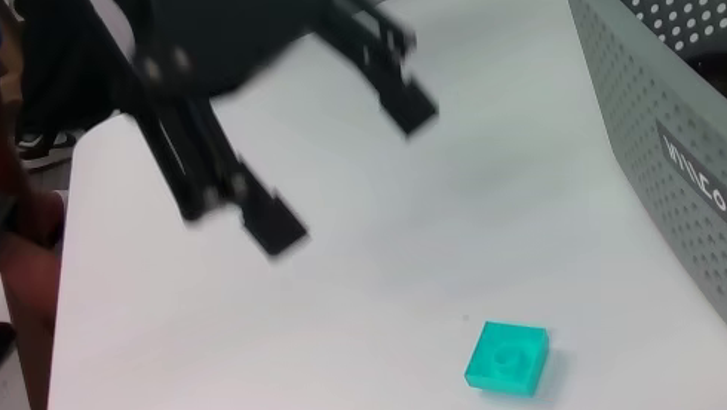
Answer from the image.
the teal block aperture needed (meters):
0.03
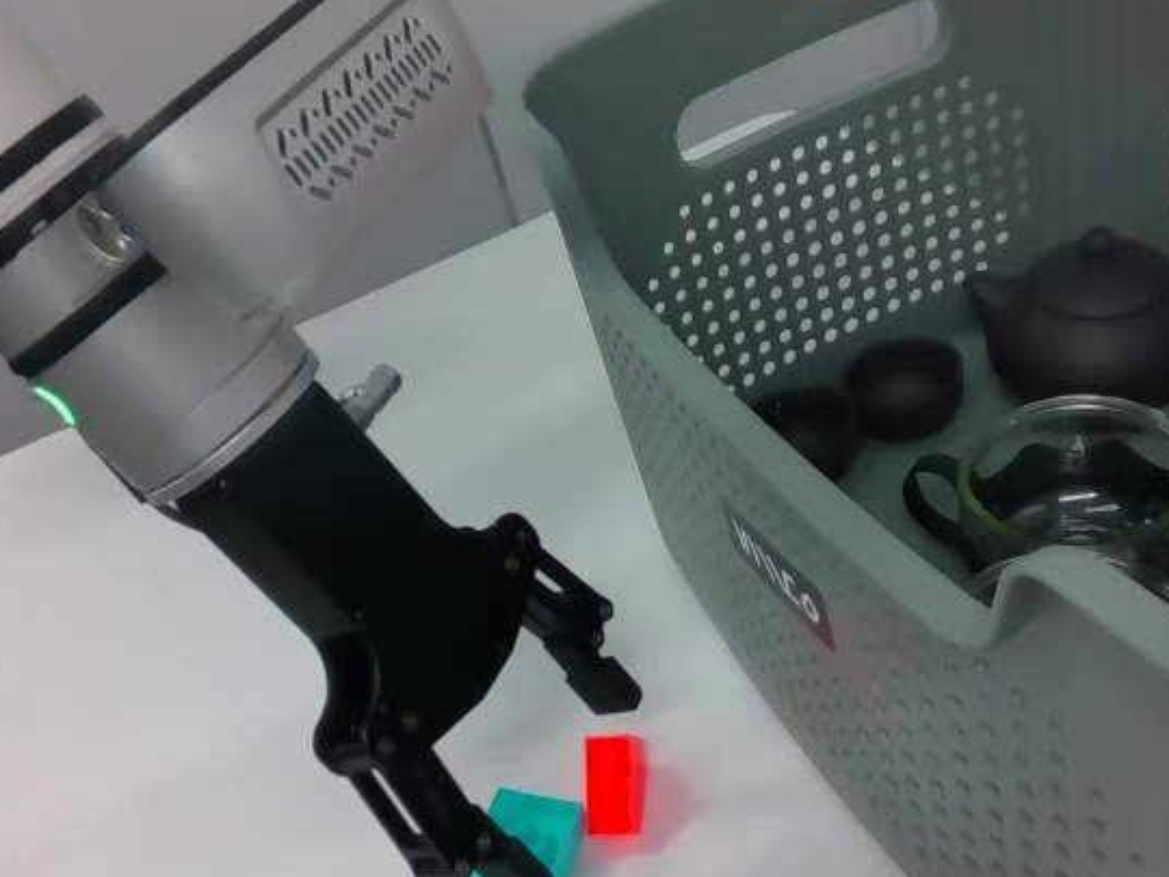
the red block located at x=618, y=769 aperture needed (meters):
0.02
